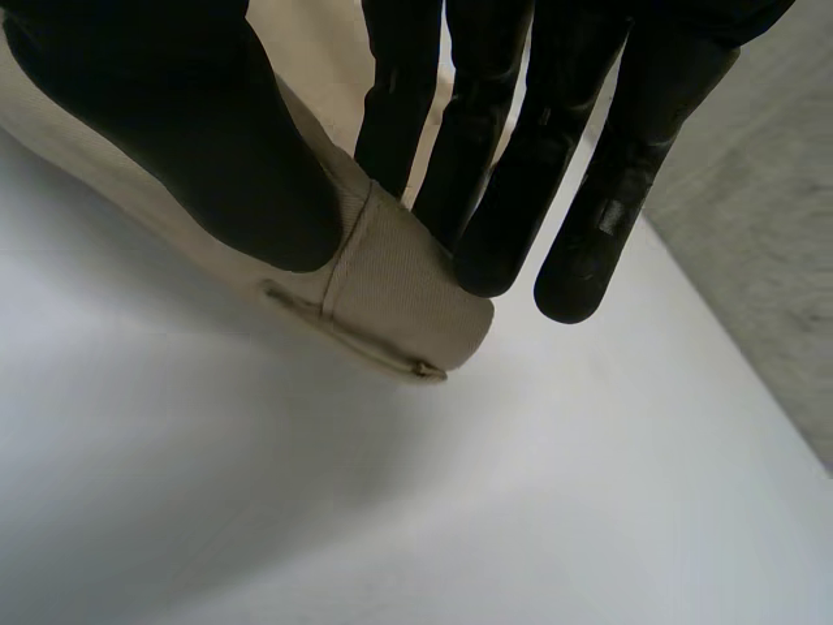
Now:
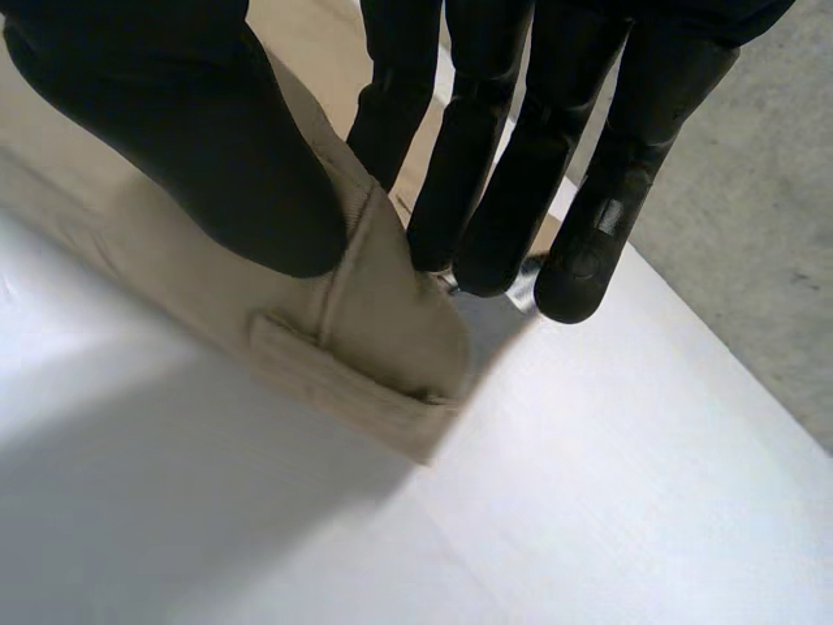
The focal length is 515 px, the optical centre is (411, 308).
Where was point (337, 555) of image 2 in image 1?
out of view
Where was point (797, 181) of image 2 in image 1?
out of view
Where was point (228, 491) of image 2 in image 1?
[243, 576]
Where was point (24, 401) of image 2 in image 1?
[87, 425]
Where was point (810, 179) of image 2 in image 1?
out of view
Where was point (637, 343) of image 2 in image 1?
[762, 521]
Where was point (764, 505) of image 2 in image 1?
out of view
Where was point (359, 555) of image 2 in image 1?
out of view
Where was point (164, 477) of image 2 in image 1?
[186, 541]
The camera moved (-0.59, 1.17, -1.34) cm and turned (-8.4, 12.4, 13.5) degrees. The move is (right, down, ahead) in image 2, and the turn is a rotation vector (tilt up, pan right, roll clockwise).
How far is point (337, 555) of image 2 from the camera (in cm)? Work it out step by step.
In image 1: out of view, so can't triangulate
Depth ≈ 16.3 cm
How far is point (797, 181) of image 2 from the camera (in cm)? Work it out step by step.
In image 1: out of view, so can't triangulate
Depth ≈ 54.1 cm
